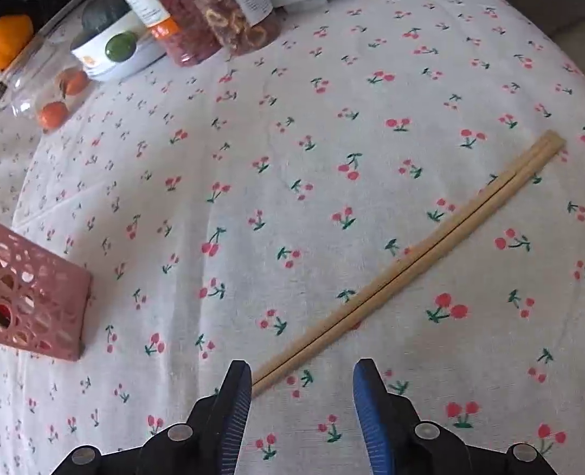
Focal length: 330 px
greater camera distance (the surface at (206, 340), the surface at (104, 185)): surface at (104, 185)
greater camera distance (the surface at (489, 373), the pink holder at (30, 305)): pink holder at (30, 305)
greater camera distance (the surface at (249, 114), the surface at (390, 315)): surface at (249, 114)
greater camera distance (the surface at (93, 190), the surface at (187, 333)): surface at (93, 190)
